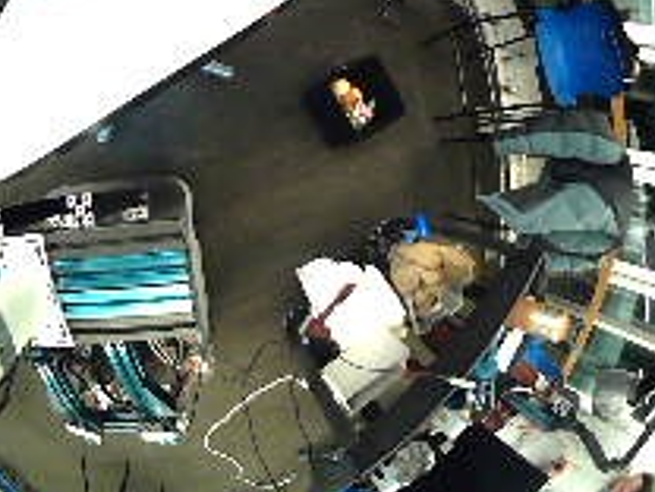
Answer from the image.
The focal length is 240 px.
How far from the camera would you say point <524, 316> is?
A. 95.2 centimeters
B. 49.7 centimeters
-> B
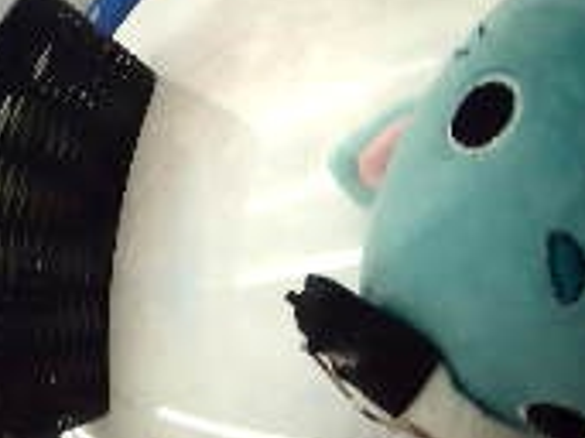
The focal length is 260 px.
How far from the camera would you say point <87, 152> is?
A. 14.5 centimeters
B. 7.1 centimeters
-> A
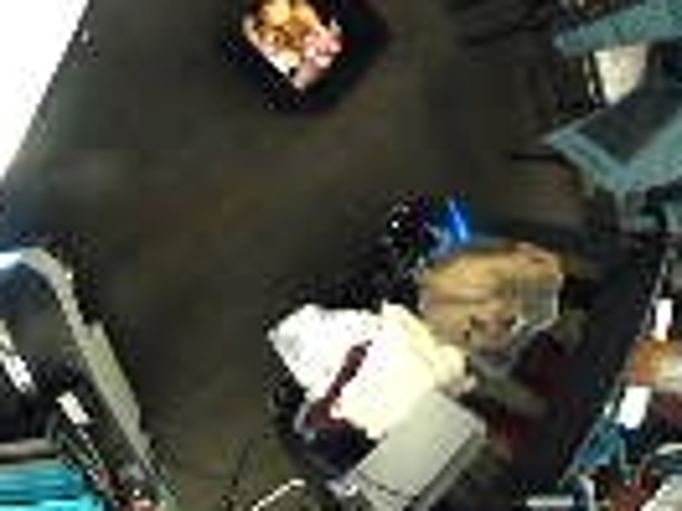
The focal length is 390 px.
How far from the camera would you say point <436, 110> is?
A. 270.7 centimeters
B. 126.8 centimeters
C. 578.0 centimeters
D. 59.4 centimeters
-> B
